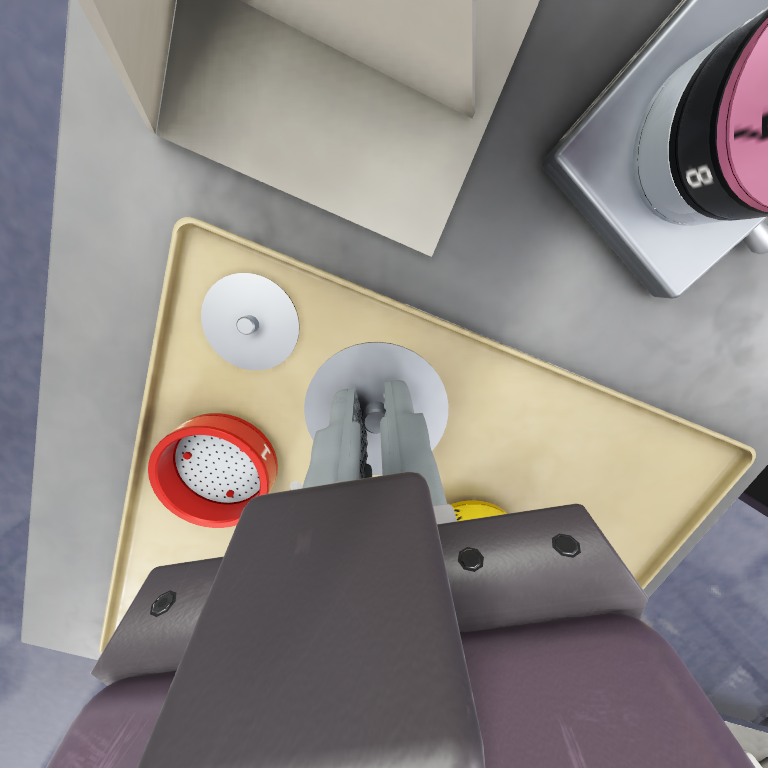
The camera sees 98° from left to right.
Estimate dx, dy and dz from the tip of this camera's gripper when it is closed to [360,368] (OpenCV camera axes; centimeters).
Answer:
(-0.7, -1.9, -0.3)

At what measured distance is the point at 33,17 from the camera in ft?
2.624

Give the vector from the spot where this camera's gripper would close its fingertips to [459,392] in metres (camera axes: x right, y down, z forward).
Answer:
(0.064, -0.005, 0.105)

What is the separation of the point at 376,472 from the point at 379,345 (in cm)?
6.8

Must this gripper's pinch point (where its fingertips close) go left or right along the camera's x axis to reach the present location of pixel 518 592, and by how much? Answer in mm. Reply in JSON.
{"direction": "right", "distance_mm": 27}

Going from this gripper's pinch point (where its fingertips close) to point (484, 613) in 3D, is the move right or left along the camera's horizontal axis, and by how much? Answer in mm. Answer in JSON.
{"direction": "right", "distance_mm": 21}

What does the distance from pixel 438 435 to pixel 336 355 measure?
0.065 m

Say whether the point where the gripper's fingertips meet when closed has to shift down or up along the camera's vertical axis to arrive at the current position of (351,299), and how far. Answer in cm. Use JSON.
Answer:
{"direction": "up", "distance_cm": 7.3}

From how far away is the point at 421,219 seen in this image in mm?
223

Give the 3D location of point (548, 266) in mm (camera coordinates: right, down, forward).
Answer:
(118, -84, 237)

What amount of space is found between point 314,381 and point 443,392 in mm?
62

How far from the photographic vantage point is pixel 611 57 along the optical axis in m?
0.198

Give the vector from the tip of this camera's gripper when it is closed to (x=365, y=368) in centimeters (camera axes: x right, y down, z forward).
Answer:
(-0.4, -1.9, -0.3)

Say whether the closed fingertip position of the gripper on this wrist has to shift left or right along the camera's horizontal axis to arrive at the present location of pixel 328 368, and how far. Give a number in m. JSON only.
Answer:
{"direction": "left", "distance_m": 0.022}

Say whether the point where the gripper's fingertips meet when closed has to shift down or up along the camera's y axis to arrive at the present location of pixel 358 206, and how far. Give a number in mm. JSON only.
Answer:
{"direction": "up", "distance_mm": 131}

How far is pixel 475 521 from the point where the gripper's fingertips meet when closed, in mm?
93

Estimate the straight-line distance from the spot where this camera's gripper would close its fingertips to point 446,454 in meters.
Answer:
0.144

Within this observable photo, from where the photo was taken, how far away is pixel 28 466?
1202 mm

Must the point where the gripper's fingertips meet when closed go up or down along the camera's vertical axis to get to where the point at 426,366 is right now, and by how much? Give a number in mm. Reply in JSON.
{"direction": "up", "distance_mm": 20}

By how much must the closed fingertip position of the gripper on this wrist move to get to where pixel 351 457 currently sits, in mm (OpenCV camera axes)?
(-6, 12, -48)
